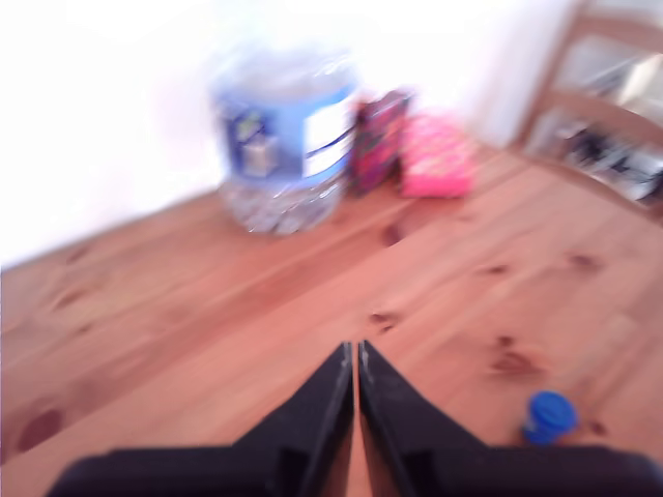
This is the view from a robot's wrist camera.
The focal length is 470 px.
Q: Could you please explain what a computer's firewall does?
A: A firewall monitors network traffic and blocks connections that its rules do not allow.
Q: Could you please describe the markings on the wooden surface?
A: The wood has dark knots scattered across its grain.
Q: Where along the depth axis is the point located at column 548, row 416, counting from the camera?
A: approximately 368 mm
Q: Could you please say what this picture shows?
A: A dark two-fingered gripper is over a wooden surface with a small blue object, a large clear container with a blue label, and a pink item near a white wall.
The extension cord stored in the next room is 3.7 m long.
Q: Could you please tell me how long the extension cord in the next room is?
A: 3.7 m
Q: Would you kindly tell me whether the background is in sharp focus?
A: No, it is blurry.
